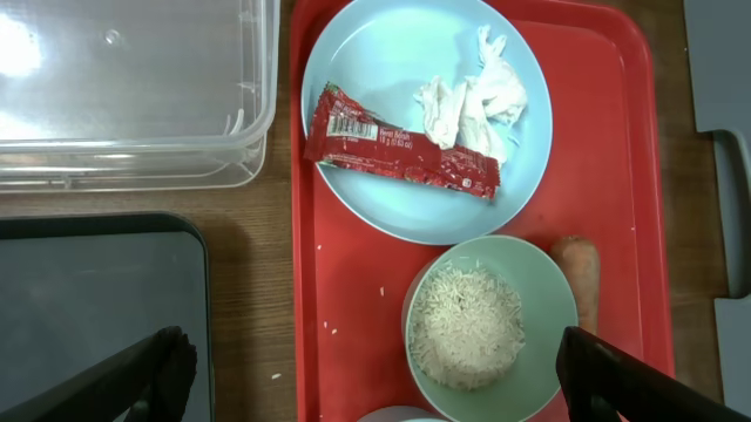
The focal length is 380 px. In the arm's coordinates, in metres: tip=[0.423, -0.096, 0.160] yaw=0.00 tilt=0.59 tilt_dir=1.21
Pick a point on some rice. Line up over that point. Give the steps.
Rice: pixel (468, 326)
Spot straight below the gripper: (318, 283)
Offset right in the image ~ 0.102 m
Offset up in the image ~ -0.029 m
Image right, in the arm's axes = (cos(yaw), sin(yaw)) = (cos(0.00), sin(0.00)) = (1.000, 0.000)
Image up, in the arm's axes = (-sin(yaw), cos(yaw)) = (0.000, 1.000)
Move = offset right * image right + offset up * image up = 0.102 * (1.000, 0.000) + (-0.029) * (0.000, 1.000) = (0.102, -0.029) m
Goal = tip + move = (0.423, -0.096) + (0.102, -0.029) = (0.525, -0.125) m
Length of the move = sqrt(0.102**2 + (-0.029)**2) = 0.106 m
Lined up before the move (within 0.02 m)? 0.106 >= 0.02, so no
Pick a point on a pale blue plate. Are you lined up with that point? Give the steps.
Pale blue plate: pixel (387, 199)
Spot straight below the gripper: (318, 283)
Offset right in the image ~ 0.046 m
Offset up in the image ~ 0.058 m
Image right, in the arm's axes = (cos(yaw), sin(yaw)) = (cos(0.00), sin(0.00)) = (1.000, 0.000)
Image up, in the arm's axes = (-sin(yaw), cos(yaw)) = (0.000, 1.000)
Move = offset right * image right + offset up * image up = 0.046 * (1.000, 0.000) + 0.058 * (0.000, 1.000) = (0.046, 0.058) m
Goal = tip + move = (0.423, -0.096) + (0.046, 0.058) = (0.469, -0.038) m
Length of the move = sqrt(0.046**2 + 0.058**2) = 0.074 m
Lined up (within 0.02 m)? 0.074 >= 0.02, so no
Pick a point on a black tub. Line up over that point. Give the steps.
Black tub: pixel (95, 294)
Spot straight below the gripper: (318, 283)
Offset right in the image ~ -0.133 m
Offset up in the image ~ -0.005 m
Image right, in the arm's axes = (cos(yaw), sin(yaw)) = (cos(0.00), sin(0.00)) = (1.000, 0.000)
Image up, in the arm's axes = (-sin(yaw), cos(yaw)) = (0.000, 1.000)
Move = offset right * image right + offset up * image up = -0.133 * (1.000, 0.000) + (-0.005) * (0.000, 1.000) = (-0.133, -0.005) m
Goal = tip + move = (0.423, -0.096) + (-0.133, -0.005) = (0.290, -0.101) m
Length of the move = sqrt((-0.133)**2 + (-0.005)**2) = 0.133 m
Lined up before the move (within 0.02 m)? 0.133 >= 0.02, so no
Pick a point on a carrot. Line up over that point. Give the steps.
Carrot: pixel (577, 276)
Spot straight below the gripper: (318, 283)
Offset right in the image ~ 0.181 m
Offset up in the image ~ 0.005 m
Image right, in the arm's axes = (cos(yaw), sin(yaw)) = (cos(0.00), sin(0.00)) = (1.000, 0.000)
Image up, in the arm's axes = (-sin(yaw), cos(yaw)) = (0.000, 1.000)
Move = offset right * image right + offset up * image up = 0.181 * (1.000, 0.000) + 0.005 * (0.000, 1.000) = (0.181, 0.005) m
Goal = tip + move = (0.423, -0.096) + (0.181, 0.005) = (0.604, -0.091) m
Length of the move = sqrt(0.181**2 + 0.005**2) = 0.181 m
Lined up before the move (within 0.02 m)? 0.181 >= 0.02, so no
